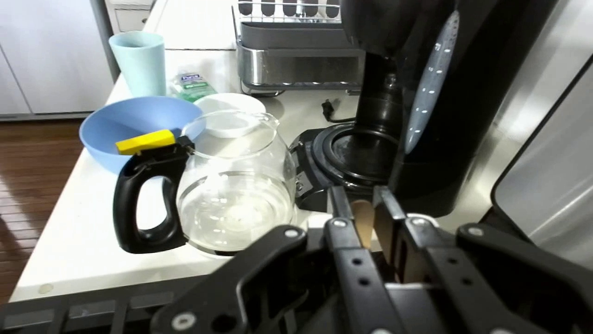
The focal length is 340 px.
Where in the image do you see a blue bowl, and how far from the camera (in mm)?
(106,125), 516 mm

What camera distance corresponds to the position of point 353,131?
0.54 metres

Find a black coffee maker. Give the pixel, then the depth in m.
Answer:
[463,125], 0.380 m

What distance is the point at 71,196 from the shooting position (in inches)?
18.09

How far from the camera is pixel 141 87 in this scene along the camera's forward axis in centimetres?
61.0

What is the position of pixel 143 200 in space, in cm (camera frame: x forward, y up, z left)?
(46.2, -4.2, 21.1)

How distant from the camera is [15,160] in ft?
6.35

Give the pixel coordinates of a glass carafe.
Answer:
(236, 204)

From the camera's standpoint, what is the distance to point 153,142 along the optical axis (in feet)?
1.72

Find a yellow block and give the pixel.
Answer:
[146, 141]

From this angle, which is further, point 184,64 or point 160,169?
point 184,64

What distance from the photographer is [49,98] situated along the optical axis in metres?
2.11

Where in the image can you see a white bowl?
[231, 105]

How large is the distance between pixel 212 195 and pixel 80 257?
17.0cm

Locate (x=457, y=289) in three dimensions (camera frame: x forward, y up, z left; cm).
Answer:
(8.6, -3.0, -4.0)

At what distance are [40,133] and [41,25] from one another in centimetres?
68.2

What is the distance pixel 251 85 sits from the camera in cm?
67.0

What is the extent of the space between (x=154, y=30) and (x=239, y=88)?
1.475ft

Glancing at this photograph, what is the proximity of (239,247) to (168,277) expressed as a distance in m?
0.08

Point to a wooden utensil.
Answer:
(364, 221)

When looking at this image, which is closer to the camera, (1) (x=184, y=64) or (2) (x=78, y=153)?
(1) (x=184, y=64)

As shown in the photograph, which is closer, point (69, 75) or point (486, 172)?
point (486, 172)

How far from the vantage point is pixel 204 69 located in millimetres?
807
